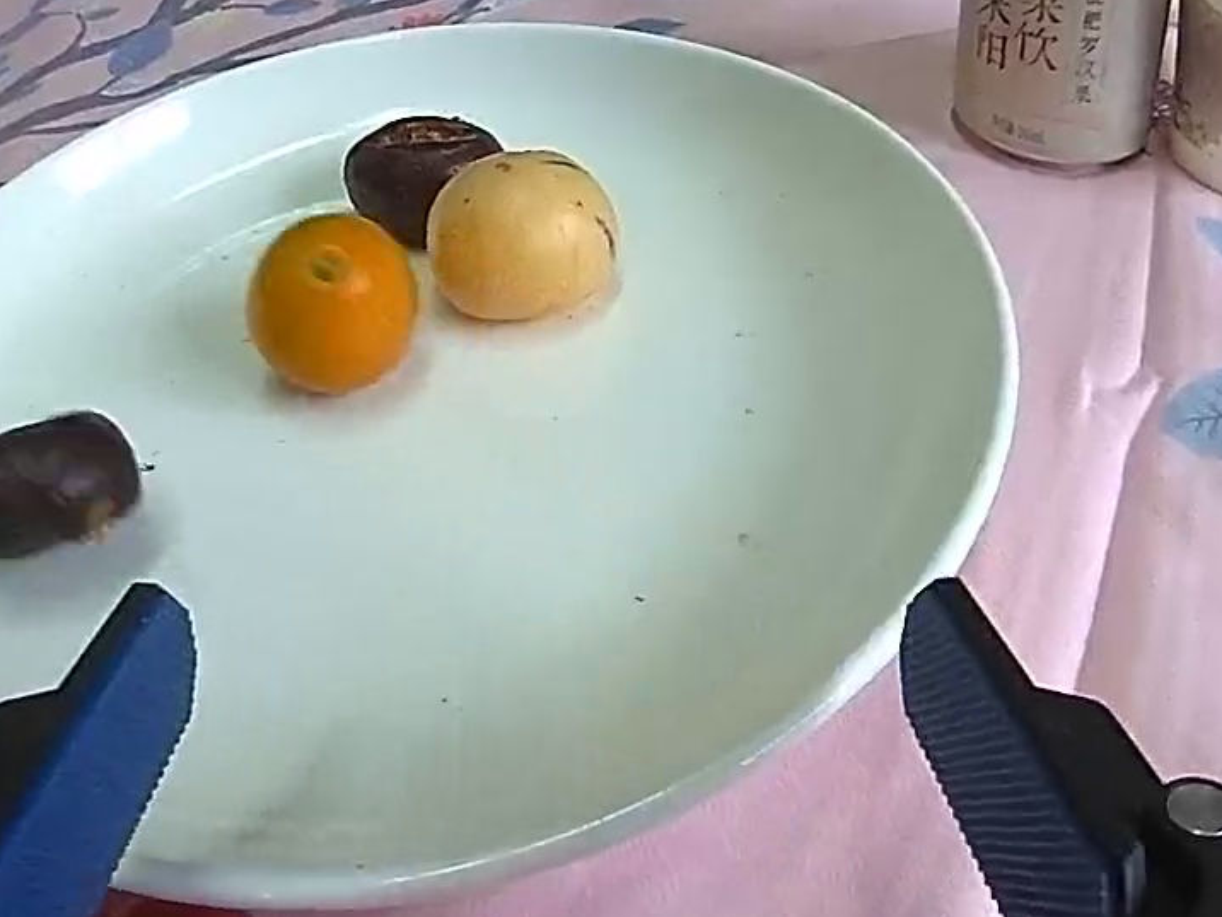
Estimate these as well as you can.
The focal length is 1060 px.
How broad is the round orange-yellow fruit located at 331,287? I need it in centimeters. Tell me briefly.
The round orange-yellow fruit located at 331,287: about 3.6 cm.
